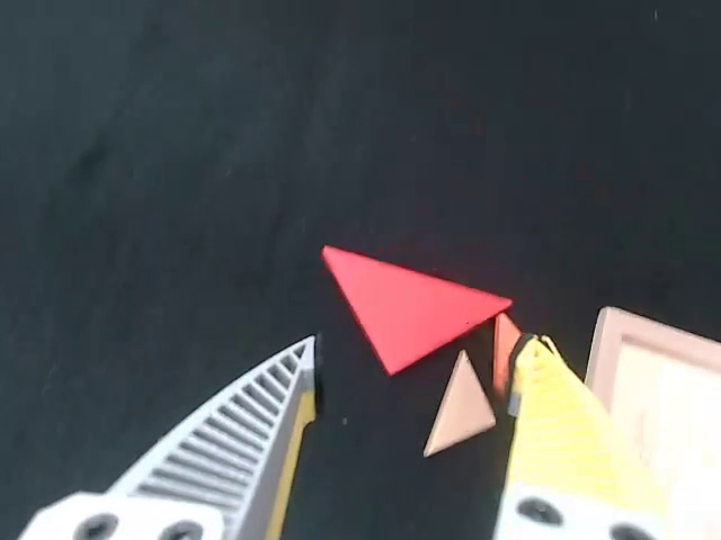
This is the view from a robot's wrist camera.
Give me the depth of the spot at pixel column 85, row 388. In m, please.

0.224

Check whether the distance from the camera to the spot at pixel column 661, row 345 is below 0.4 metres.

yep

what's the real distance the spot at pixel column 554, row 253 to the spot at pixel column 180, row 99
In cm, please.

20.2

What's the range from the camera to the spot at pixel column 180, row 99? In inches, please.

10.3

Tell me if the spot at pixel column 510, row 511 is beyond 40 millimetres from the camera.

yep

